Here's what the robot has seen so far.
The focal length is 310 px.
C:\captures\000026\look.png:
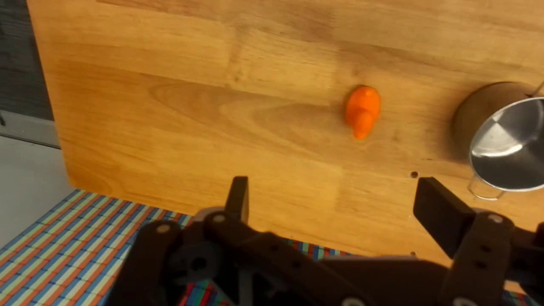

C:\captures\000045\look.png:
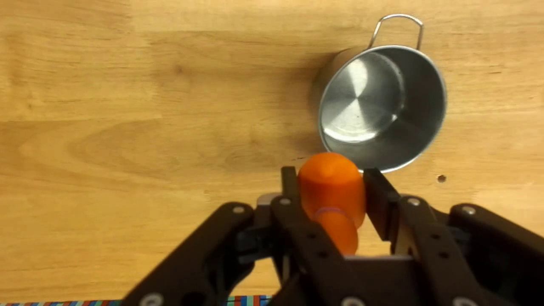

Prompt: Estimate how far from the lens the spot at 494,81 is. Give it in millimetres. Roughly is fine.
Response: 287

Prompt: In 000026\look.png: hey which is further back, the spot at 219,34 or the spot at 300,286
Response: spot at 219,34

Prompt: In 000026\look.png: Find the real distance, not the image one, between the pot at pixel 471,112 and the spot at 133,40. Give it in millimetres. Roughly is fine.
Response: 391

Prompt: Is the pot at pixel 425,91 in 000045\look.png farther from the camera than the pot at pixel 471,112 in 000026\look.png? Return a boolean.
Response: false

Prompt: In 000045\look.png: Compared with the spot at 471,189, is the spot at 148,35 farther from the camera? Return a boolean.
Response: false

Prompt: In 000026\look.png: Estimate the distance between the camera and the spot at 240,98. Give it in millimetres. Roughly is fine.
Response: 391

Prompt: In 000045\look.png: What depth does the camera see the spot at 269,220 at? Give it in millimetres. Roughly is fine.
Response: 122

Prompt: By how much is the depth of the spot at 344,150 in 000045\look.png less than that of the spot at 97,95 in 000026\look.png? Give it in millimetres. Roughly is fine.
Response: 147

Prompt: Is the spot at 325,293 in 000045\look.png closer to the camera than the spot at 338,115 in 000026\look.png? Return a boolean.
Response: true

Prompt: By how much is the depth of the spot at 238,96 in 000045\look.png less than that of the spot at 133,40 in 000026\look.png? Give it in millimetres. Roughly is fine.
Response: 100

